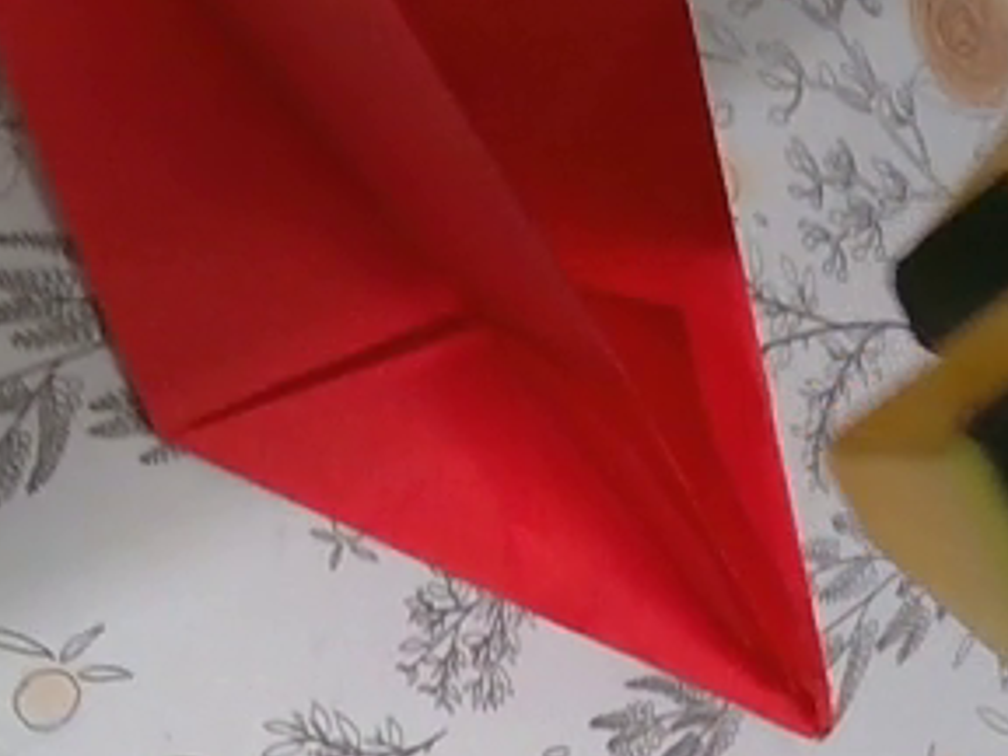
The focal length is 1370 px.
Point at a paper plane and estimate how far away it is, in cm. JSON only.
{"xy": [397, 208], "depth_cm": 20.9}
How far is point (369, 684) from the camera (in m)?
0.21
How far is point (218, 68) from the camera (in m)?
0.20
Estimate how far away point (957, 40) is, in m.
0.32
